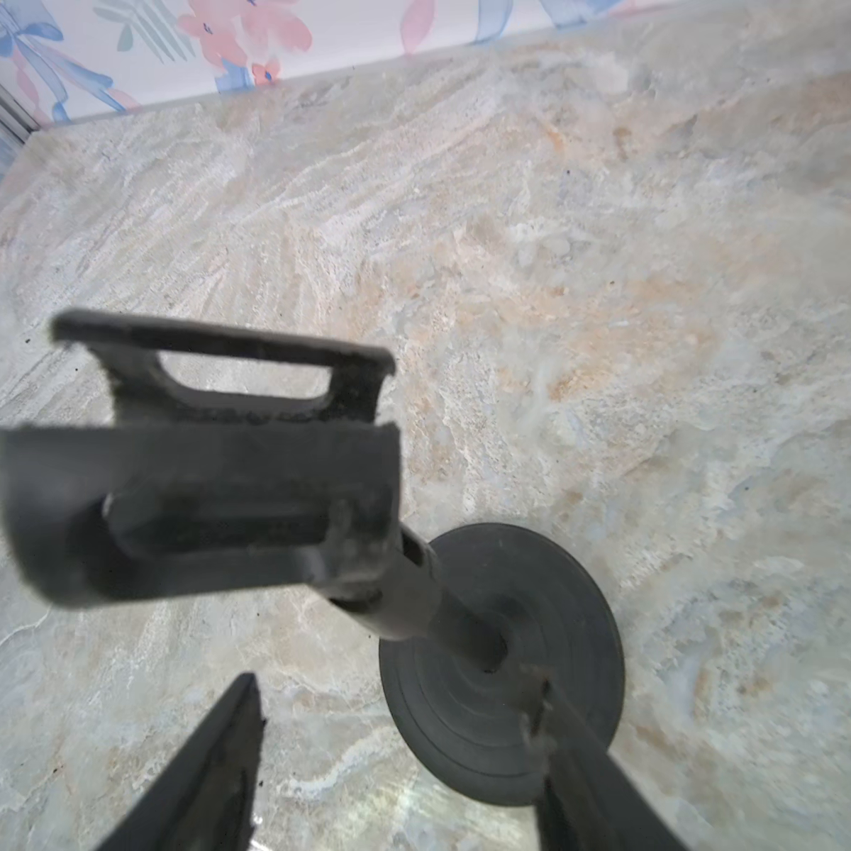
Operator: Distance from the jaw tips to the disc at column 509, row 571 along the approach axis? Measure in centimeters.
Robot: About 12.7cm along the axis.
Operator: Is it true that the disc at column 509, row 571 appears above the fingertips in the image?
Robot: Yes.
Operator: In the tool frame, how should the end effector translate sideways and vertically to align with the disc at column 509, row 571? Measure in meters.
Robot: It's 0.056m to the right and 0.085m down.
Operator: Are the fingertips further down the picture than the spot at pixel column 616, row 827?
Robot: No.
